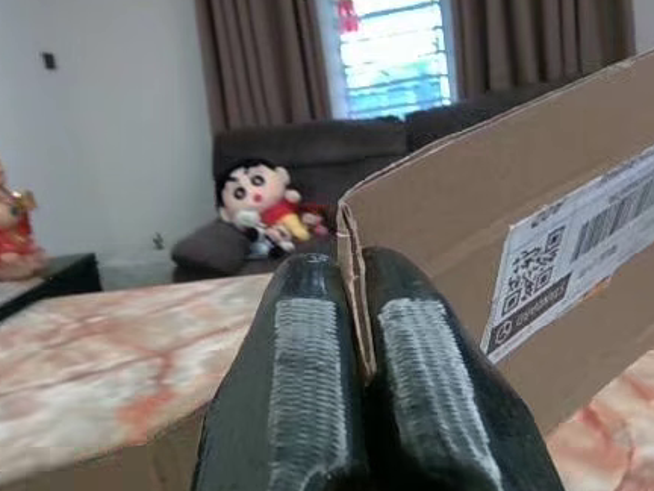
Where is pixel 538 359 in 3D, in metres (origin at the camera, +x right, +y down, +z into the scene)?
(0.068, 0.037, 0.203)

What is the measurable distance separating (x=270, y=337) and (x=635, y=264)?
0.655 ft

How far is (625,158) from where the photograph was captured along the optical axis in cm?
18.3

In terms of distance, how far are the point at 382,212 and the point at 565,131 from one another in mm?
68

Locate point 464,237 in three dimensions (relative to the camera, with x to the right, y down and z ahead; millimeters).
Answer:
(30, -2, 138)

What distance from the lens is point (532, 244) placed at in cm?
16.5

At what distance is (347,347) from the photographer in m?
0.067

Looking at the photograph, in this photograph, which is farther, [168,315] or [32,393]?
[168,315]

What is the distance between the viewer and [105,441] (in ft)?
1.632

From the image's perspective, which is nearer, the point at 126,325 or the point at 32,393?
the point at 32,393

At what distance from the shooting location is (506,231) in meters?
0.152

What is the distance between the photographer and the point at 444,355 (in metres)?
0.066

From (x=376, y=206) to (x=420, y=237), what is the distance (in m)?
0.019

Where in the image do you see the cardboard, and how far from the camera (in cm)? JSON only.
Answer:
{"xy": [565, 276], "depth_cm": 19.0}

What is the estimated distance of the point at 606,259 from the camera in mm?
208

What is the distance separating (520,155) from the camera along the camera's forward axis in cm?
14.2

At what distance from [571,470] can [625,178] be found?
257mm
